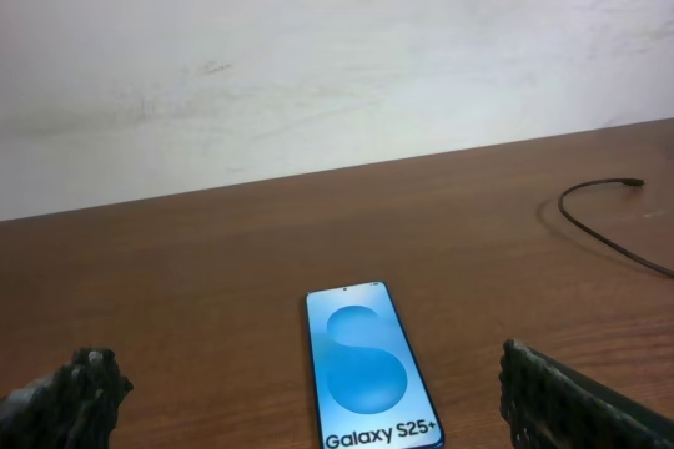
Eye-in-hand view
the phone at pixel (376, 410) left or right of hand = right
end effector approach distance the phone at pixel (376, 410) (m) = 0.12
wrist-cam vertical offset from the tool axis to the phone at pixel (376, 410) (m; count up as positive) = -0.16
